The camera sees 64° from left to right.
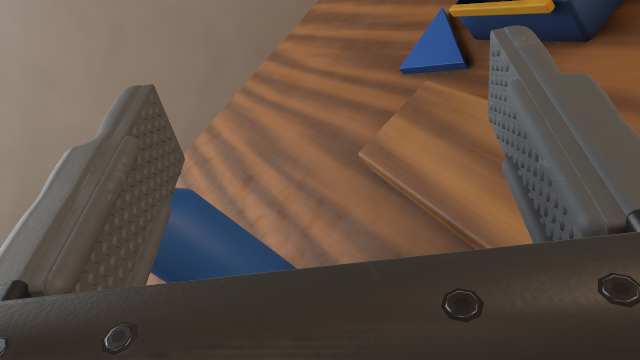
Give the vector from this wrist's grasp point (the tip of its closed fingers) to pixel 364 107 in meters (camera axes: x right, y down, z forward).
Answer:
(0.052, -0.062, 0.459)

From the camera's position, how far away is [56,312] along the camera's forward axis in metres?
0.07

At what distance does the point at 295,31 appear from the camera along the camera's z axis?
99.3 cm

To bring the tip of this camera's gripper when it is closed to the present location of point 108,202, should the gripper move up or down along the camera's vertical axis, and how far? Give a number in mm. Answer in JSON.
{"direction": "down", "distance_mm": 28}

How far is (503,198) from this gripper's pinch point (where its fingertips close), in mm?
222

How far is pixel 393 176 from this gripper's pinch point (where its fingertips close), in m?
0.29

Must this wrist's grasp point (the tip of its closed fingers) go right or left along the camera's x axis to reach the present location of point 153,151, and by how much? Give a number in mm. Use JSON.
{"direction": "left", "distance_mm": 47}

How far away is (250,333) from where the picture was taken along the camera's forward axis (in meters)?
0.06

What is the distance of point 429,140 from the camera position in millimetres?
430

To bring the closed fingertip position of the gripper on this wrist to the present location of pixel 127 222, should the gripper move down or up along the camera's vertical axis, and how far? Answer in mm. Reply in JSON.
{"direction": "down", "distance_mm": 34}

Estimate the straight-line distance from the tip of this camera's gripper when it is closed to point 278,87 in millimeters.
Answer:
722

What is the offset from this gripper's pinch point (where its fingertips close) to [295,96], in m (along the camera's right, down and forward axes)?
(-0.038, -0.103, 0.630)

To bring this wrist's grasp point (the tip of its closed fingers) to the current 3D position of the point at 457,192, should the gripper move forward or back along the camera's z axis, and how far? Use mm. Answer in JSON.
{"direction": "forward", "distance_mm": 217}

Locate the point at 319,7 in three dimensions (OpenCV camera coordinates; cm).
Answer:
(-0.1, -33.1, 98.5)

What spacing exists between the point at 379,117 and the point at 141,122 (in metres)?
0.45

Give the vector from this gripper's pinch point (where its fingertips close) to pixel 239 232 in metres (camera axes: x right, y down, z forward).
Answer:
(-0.069, 0.068, 0.282)

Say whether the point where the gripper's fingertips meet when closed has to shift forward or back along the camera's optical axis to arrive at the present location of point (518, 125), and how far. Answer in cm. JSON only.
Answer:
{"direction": "back", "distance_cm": 3.1}

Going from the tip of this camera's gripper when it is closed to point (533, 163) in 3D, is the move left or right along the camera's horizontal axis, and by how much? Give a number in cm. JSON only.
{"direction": "right", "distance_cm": 4.6}

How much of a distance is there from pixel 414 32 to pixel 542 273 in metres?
0.62

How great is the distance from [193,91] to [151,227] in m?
2.11
